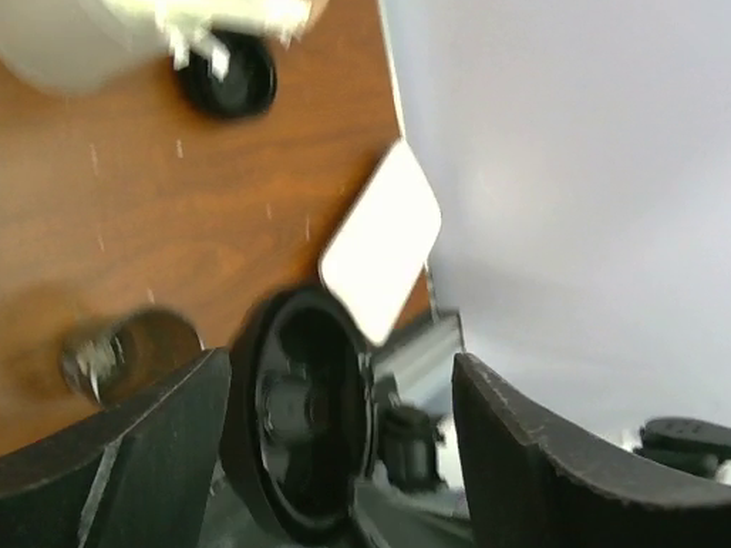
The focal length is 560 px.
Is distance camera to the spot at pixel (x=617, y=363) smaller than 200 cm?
yes
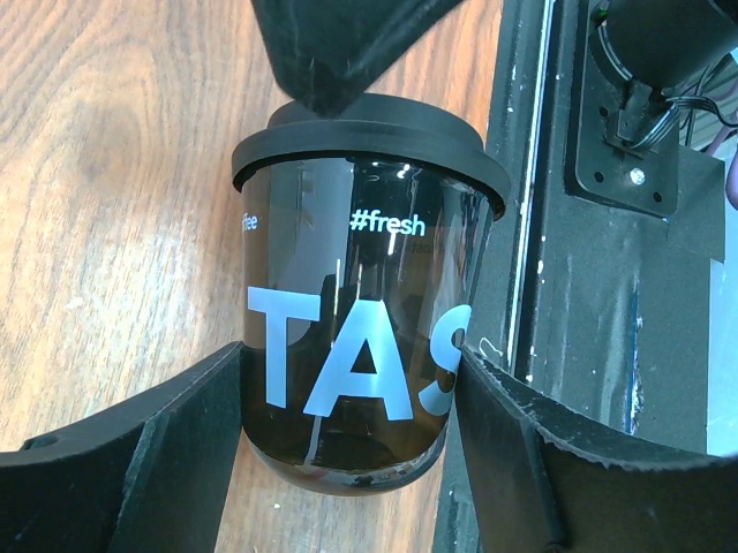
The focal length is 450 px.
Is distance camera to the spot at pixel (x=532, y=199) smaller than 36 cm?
yes
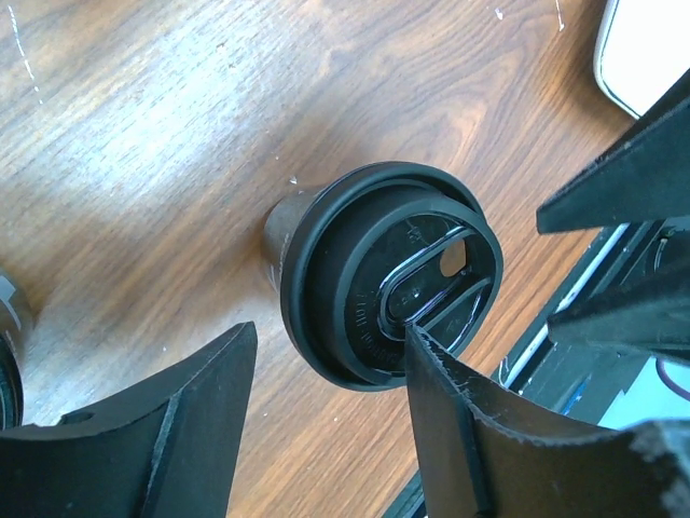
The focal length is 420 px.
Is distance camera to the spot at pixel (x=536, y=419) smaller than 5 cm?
no
